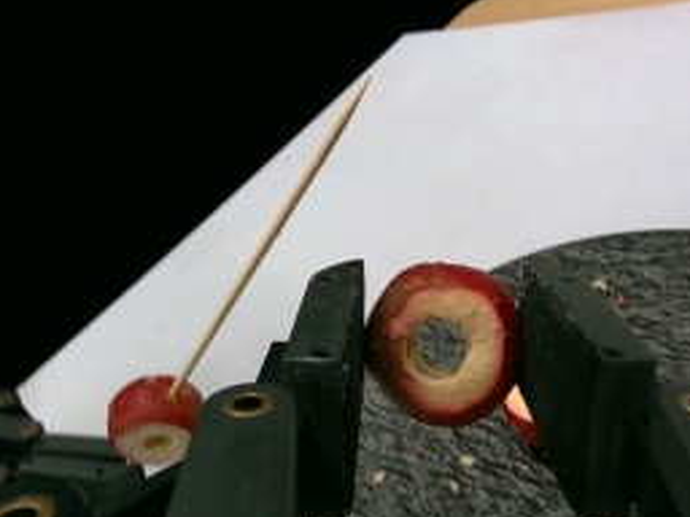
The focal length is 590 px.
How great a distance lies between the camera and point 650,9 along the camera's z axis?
35.7 centimetres

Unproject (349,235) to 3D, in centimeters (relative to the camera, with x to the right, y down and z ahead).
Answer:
(0.3, -1.4, 36.1)

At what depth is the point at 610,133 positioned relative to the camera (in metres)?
0.288

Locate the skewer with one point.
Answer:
(268, 238)

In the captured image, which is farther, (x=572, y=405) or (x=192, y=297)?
(x=192, y=297)

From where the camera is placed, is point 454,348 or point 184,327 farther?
point 184,327

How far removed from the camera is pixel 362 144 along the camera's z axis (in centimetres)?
45.0

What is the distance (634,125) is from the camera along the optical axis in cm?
28.1

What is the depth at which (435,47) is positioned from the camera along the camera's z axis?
0.514 metres

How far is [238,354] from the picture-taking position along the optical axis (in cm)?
33.5

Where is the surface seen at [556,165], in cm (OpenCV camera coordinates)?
(10.9, -4.8, 29.4)

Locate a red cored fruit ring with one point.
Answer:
(446, 343)

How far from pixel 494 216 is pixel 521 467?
145 millimetres

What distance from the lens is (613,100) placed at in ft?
1.006

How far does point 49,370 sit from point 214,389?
21.7cm

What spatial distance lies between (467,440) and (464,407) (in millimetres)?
121

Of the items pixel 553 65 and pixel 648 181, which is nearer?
pixel 648 181

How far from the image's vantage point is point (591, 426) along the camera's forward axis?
7.0cm

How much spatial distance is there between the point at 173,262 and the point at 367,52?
1.165 meters
